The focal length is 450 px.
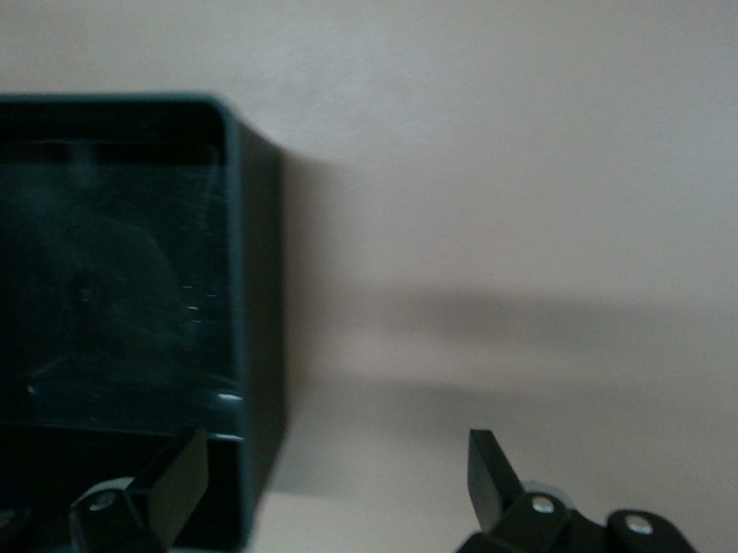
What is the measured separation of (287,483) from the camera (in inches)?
13.50

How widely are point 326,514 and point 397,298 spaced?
0.591ft

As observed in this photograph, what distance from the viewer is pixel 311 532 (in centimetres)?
34.8

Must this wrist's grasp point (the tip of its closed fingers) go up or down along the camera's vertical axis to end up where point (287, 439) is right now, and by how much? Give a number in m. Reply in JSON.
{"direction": "down", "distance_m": 0.062}

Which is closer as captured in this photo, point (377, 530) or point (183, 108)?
point (183, 108)

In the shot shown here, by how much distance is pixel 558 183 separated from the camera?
287 mm

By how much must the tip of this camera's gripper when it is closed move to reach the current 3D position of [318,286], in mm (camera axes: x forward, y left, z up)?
(151, 27, 54)

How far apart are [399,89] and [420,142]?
36 mm

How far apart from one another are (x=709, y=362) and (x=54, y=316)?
1.543 feet

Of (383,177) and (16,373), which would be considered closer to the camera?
(383,177)

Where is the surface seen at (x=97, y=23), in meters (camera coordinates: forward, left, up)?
(0.299, 0.186, 0.172)

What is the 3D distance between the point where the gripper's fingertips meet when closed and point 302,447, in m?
0.190

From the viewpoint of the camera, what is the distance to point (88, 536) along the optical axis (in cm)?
9.5

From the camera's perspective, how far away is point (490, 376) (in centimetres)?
31.3

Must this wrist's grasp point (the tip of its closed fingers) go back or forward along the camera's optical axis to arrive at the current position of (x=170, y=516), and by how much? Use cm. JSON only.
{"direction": "back", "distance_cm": 4.2}

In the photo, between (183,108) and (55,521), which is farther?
(55,521)

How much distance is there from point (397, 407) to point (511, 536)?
9.21 inches

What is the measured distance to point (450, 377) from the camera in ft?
1.037

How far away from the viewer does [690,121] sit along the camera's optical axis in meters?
0.273

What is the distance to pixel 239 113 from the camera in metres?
0.300

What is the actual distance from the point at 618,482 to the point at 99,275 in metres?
0.406

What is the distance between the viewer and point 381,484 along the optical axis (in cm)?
33.5

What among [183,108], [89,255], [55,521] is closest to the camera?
[183,108]

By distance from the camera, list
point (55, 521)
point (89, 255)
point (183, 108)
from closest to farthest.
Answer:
point (183, 108)
point (55, 521)
point (89, 255)

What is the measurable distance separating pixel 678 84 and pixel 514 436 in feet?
0.825

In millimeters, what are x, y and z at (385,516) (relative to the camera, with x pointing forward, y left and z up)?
(339, -11, -183)

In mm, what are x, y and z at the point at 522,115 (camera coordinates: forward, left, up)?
(282, -96, 103)
